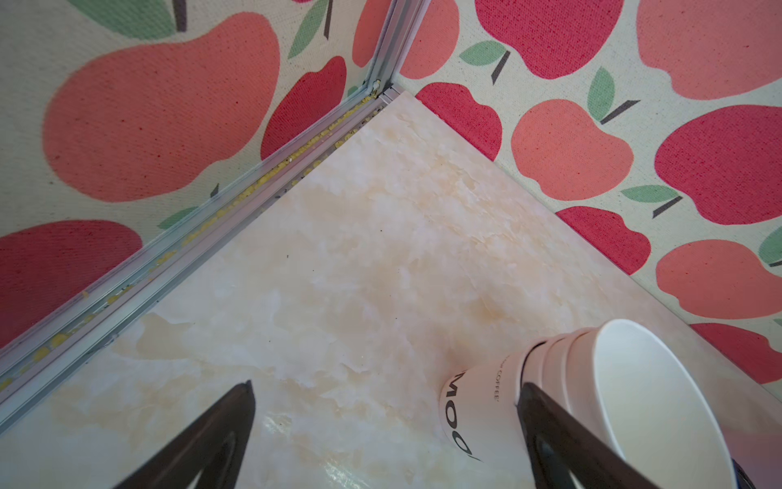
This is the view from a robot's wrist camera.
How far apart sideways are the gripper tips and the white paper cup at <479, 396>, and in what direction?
6.9 centimetres to the right
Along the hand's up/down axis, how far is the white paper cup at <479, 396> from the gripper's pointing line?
10.0 centimetres down
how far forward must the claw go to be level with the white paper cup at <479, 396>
6.9 centimetres
